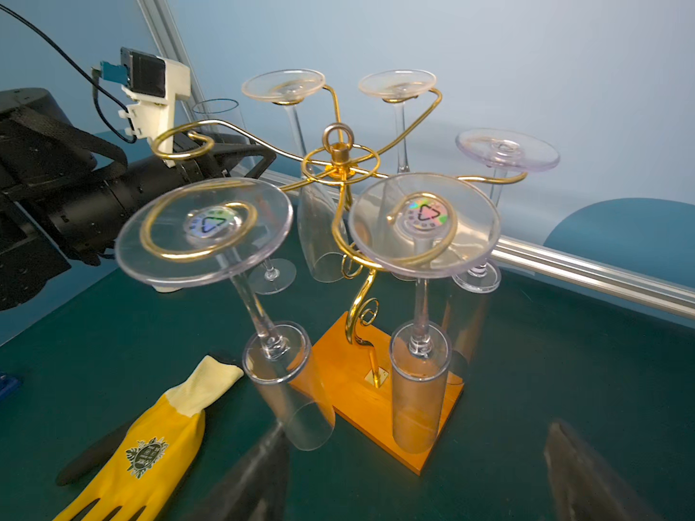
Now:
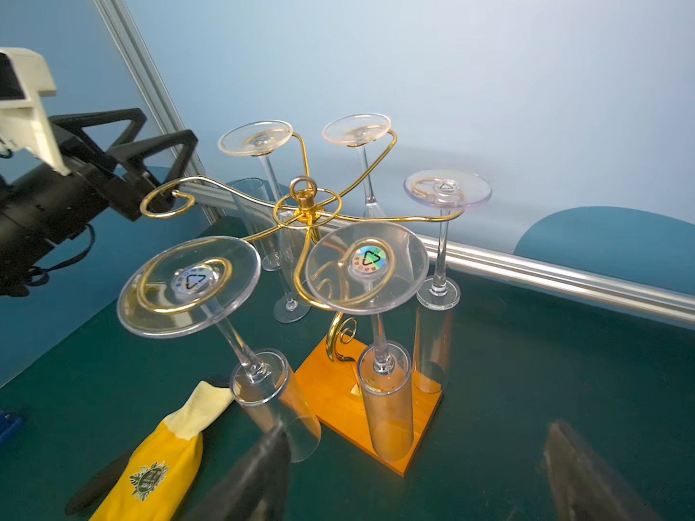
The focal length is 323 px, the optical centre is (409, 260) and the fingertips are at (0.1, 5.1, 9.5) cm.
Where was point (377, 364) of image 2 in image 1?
[413, 345]
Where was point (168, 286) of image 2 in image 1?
[180, 228]
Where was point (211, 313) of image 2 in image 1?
[227, 264]
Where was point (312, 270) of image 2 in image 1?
[354, 223]
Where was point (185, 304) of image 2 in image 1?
[198, 250]
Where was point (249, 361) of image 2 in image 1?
[267, 333]
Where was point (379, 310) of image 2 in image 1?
[433, 275]
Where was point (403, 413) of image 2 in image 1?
[433, 402]
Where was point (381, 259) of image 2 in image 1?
[441, 215]
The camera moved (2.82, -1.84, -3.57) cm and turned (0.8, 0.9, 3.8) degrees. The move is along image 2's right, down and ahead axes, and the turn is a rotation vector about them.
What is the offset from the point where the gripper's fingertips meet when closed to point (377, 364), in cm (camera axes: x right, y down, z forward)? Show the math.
In image 1: (413, 345)
Lens distortion: small
Without the rotation = (413, 345) rotated by (-0.8, -0.9, -3.8) degrees = (414, 350)
Parallax in x = 414 − 377 = 37 px
Pixels from centre = 414 − 409 = 5 px
Depth = (focal length × move right − pixels from centre × move ahead) ÷ parallax = (323 × 2.82 − 5 × (-3.57)) ÷ 37 = (910.86 − (-17.85)) ÷ 37 = 928.71 ÷ 37 = 25.1 cm
Right of the camera ≈ -2.5 cm
Down from the camera ≈ 7.5 cm
From the fingertips = (right, down, depth) − fingertips = (-2.5, 7.5, 25.1) − (0.1, 5.1, 9.5) = (-2.6, 2.4, 15.6) cm
Would closing now pinch that exact spot? no
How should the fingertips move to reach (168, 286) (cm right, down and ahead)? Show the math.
In image 1: (180, 228)
Lens distortion: small, but non-square pixels can throw off triangulation
Estimated depth ≈ 18.4 cm
Right of the camera = (x − centre x) × depth ÷ focal length = (168 − 409) × 18.4 ÷ 323 = -13.7 cm
Down from the camera = (y − centre y) × depth ÷ focal length = (286 − 260) × 18.4 ÷ 323 = 1.5 cm
From the fingertips = (right, down, depth) − fingertips = (-13.7, 1.5, 18.4) − (0.1, 5.1, 9.5) = (-13.8, -3.6, 8.9) cm
Would closing now pinch that exact spot? no
